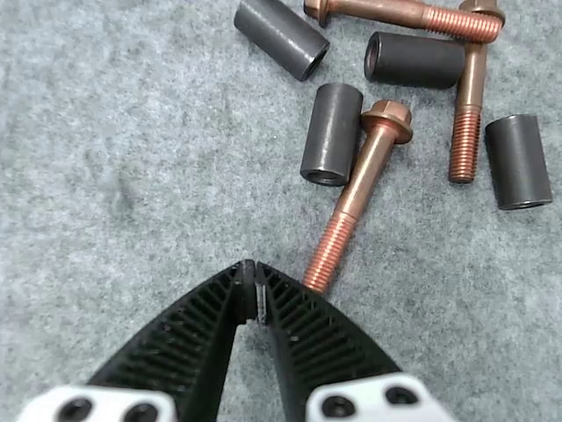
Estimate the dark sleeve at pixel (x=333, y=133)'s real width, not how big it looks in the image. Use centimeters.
1.8 centimeters or so.
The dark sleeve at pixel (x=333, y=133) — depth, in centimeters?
I'd estimate 13.8 centimeters.
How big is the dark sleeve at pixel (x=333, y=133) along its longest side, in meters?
That's around 0.036 meters.
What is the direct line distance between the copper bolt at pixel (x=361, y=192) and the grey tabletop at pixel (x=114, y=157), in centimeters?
roughly 9.2 centimeters
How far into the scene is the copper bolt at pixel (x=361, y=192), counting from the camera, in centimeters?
It's roughly 14.4 centimeters from the lens.
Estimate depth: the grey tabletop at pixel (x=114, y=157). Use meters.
Maybe 0.149 meters.
